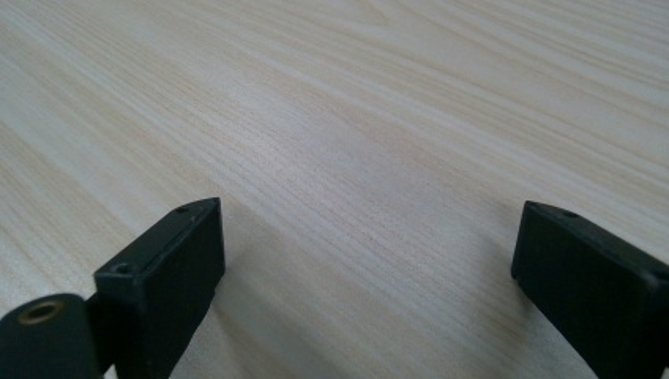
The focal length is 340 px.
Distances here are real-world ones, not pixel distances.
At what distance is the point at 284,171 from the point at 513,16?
0.423 ft

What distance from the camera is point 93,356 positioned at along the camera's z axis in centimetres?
4.5

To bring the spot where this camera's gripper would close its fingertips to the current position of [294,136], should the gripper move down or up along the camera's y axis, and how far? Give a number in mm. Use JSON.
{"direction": "up", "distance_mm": 26}

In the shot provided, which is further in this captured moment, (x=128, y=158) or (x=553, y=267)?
(x=128, y=158)

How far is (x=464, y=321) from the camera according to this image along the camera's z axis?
3.77 inches

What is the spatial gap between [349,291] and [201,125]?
0.081 metres

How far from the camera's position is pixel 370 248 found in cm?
10.6

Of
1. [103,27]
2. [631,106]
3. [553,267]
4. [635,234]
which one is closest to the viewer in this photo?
[553,267]

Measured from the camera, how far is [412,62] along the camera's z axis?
14.3 cm

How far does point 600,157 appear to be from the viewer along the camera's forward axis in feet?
0.395

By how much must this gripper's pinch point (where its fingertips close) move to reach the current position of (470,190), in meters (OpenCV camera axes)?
(0.037, -0.006, 0.003)

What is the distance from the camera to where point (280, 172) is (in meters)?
0.118

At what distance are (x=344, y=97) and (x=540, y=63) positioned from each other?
3.31 inches

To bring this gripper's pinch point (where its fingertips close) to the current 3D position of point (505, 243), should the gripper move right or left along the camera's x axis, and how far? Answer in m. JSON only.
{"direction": "right", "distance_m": 0.045}

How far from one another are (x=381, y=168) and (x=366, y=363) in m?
0.061

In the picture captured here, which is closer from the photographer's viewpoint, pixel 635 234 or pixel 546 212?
pixel 546 212

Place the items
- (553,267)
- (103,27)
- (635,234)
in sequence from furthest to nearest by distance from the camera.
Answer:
(103,27), (635,234), (553,267)

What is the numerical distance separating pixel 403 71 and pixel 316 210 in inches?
2.78

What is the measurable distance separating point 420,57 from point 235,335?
0.125 m

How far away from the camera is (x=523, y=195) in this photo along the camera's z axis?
114mm

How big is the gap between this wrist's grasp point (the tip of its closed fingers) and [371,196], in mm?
6

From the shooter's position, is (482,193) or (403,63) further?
(403,63)

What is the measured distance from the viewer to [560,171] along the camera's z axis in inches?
4.65

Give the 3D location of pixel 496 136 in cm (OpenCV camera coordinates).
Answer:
(5.9, -1.9, 12.5)

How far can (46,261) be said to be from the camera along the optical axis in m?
0.104

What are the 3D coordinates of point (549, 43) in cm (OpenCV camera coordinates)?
(9.4, -6.3, 14.8)

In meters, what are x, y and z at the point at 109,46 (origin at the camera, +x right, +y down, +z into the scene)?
(-0.098, -0.062, 0.148)
